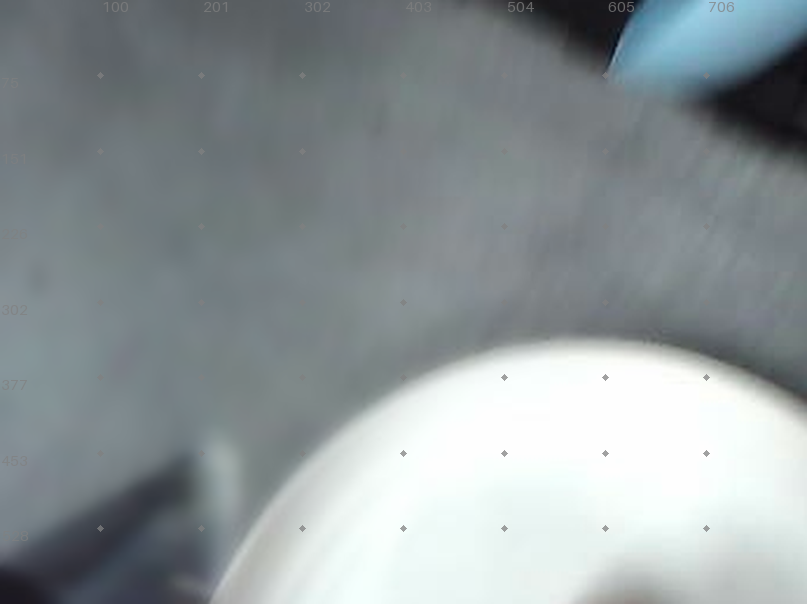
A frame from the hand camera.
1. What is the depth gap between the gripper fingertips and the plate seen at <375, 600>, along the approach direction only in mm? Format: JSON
{"answer_mm": 119}
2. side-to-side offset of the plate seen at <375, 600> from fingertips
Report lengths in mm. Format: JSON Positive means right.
{"right_mm": -42}
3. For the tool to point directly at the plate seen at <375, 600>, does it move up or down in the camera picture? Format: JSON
{"answer": "down"}
